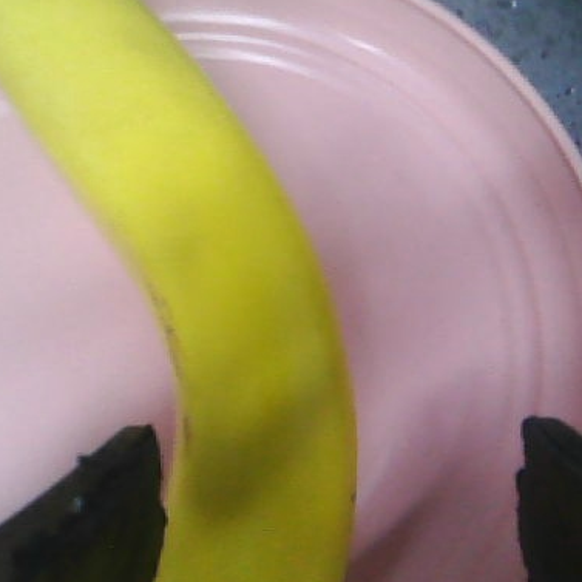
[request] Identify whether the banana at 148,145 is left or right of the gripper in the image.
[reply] Left!
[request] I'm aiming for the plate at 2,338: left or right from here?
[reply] My answer: left.
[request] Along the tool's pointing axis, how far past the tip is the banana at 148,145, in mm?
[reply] 60 mm.
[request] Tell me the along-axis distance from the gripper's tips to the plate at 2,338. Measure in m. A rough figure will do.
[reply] Still 0.07 m.
